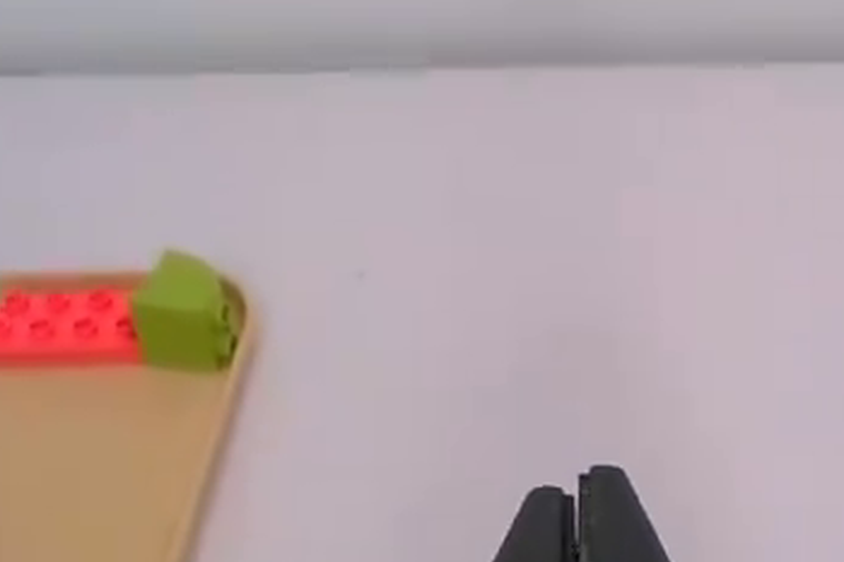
Does the TCP fall short of the block at pixel (37, 329) after 0.45 m along its heading? Return a boolean.
False
Which side would I find the block at pixel (37, 329) on relative to my fingers, left or right? Reply in plain English.
The answer is left.
